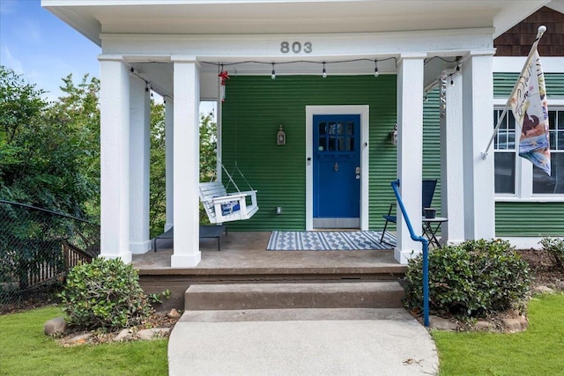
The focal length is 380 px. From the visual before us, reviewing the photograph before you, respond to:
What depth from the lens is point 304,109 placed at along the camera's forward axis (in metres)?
6.21

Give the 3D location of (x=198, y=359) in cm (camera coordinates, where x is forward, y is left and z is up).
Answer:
(263, 58, -120)

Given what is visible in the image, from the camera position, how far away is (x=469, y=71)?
386 cm

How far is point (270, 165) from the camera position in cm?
627

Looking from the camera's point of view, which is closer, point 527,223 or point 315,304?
point 315,304

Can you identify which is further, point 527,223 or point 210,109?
point 210,109

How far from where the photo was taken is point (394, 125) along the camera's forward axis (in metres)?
6.12

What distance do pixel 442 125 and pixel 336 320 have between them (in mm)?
2965

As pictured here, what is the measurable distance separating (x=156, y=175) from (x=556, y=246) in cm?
757

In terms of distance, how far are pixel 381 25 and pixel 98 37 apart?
9.95 ft

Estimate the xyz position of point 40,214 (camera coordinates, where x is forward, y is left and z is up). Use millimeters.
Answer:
(4922, 3153, -346)

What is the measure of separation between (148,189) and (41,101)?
7.36 feet

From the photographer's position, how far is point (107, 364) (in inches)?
104

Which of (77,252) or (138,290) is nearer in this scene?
(138,290)

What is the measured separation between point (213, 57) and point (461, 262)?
120 inches

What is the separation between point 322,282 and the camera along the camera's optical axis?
3.72 metres

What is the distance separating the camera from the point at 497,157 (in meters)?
6.12

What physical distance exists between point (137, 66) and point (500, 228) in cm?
597

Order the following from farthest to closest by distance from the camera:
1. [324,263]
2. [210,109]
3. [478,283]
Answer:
1. [210,109]
2. [324,263]
3. [478,283]

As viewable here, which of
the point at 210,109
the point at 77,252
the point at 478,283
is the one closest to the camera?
the point at 478,283

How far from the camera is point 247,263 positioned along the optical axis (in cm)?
389

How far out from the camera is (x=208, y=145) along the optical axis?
9.00 m

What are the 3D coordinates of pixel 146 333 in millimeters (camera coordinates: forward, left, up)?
(3148, 1132, -1217)
